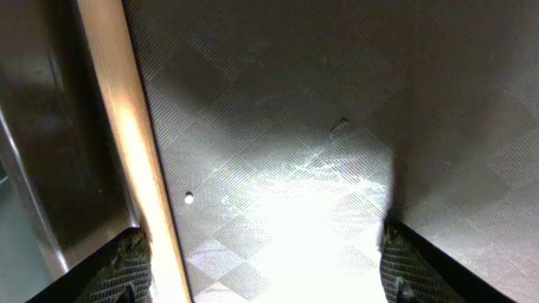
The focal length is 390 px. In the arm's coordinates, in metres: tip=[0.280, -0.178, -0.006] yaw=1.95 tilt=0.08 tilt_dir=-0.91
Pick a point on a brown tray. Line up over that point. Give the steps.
Brown tray: at (7, 51)
Going straight down, the gripper lands at: (256, 234)
Offset right in the picture ≈ -0.044 m
Offset up in the picture ≈ 0.051 m
Picture right, in the arm's axes = (cos(yaw), sin(yaw)) = (cos(1.95), sin(1.95)) = (-0.370, 0.929)
Picture up, in the arm's axes = (-sin(yaw), cos(yaw)) = (-0.929, -0.370)
Move = offset right * picture right + offset up * picture up = -0.044 * (-0.370, 0.929) + 0.051 * (-0.929, -0.370) = (-0.031, -0.060) m
New position = tip + move = (0.280, -0.178) + (-0.031, -0.060) = (0.249, -0.238) m
Length of the move = sqrt((-0.031)^2 + (-0.060)^2) = 0.068 m
Lined up before moving (within 0.02 m)? 0.068 >= 0.02, so no
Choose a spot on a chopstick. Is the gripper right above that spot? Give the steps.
Chopstick: at (120, 100)
Going straight down, the gripper lands at: (256, 234)
Offset right in the picture ≈ -0.028 m
Offset up in the picture ≈ 0.039 m
Picture right, in the arm's axes = (cos(yaw), sin(yaw)) = (cos(1.95), sin(1.95)) = (-0.370, 0.929)
Picture up, in the arm's axes = (-sin(yaw), cos(yaw)) = (-0.929, -0.370)
Move = offset right * picture right + offset up * picture up = -0.028 * (-0.370, 0.929) + 0.039 * (-0.929, -0.370) = (-0.026, -0.040) m
New position = tip + move = (0.280, -0.178) + (-0.026, -0.040) = (0.254, -0.218) m
Length of the move = sqrt((-0.026)^2 + (-0.040)^2) = 0.048 m
Lined up (within 0.02 m)? 0.048 >= 0.02, so no
